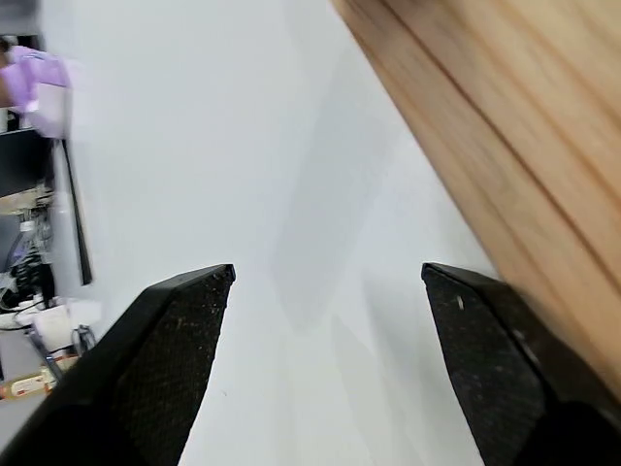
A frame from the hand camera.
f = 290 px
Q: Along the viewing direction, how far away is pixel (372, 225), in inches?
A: About 4.6 inches from the camera.
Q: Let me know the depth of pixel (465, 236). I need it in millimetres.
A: The depth is 93 millimetres.
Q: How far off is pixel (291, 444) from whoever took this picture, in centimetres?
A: Looks like 16.3 centimetres.
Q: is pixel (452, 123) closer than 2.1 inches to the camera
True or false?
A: False.
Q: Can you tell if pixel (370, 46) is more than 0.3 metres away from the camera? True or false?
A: False.
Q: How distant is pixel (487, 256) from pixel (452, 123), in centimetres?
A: roughly 4.2 centimetres
